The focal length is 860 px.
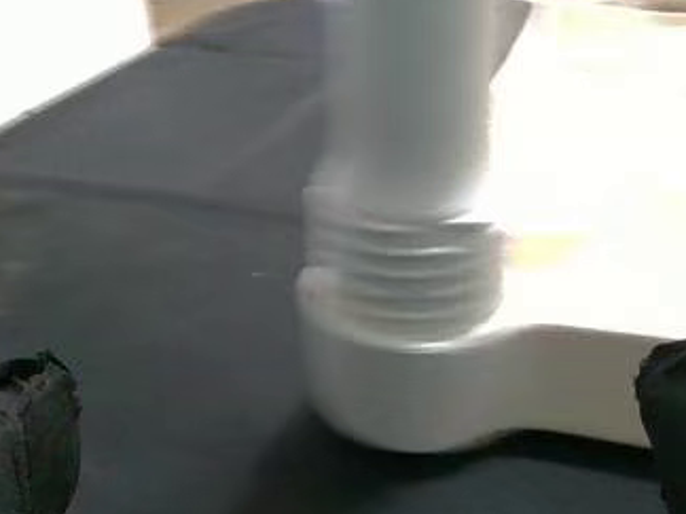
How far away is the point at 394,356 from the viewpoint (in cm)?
19.1

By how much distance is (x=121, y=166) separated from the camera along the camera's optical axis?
1.324 feet

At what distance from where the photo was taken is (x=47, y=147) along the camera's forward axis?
428 mm

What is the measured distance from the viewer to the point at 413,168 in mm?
180

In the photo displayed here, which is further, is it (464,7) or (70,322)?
(70,322)

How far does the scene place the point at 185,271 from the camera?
0.314 meters

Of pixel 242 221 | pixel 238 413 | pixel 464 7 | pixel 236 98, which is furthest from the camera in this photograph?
pixel 236 98

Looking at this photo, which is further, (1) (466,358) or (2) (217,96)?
(2) (217,96)

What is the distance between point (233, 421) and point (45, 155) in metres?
0.234

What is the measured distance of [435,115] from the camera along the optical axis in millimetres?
174

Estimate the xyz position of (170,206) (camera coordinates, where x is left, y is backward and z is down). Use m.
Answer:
(0.074, -0.363, -0.021)

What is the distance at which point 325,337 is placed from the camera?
204mm

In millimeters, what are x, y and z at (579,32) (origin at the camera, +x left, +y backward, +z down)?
(-120, -454, -114)

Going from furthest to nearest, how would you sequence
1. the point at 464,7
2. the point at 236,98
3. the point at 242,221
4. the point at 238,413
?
the point at 236,98 > the point at 242,221 > the point at 238,413 > the point at 464,7

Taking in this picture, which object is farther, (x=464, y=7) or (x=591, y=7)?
(x=591, y=7)

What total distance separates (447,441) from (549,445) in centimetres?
3.9

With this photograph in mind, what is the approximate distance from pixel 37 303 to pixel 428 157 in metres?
0.177

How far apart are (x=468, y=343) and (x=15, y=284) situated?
0.630ft

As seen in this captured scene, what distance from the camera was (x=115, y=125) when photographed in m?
0.451

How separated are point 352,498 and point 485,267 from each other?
6.9cm

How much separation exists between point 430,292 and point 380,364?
0.022 m

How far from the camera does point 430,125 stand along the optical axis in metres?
0.175

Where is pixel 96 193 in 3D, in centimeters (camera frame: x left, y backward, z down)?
(11.0, -37.9, -2.8)
